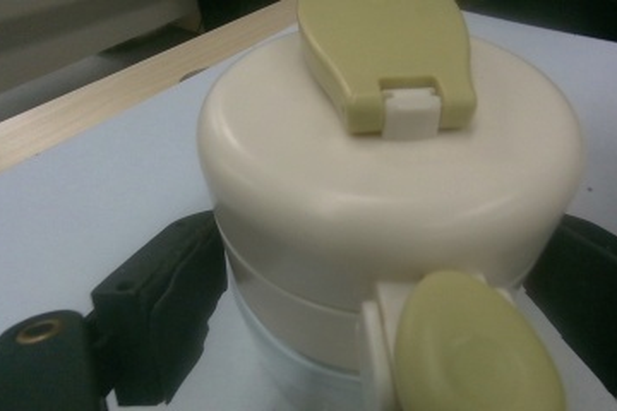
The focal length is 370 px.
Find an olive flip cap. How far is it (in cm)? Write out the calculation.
Location: (384, 59)
Opposite edges: (309, 70), (470, 70)
Size in pixels = 470 - 309 = 161 px
Physical size: about 2.7 cm
Distance from the camera = focal length * physical size / size in pixels = 370 * 2.7 / 161 = 6.2 cm
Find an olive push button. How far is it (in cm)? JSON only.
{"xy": [475, 351], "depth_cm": 4.0}
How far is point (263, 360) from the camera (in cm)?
15.2
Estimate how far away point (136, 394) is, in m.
0.066
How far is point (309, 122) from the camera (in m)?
0.060
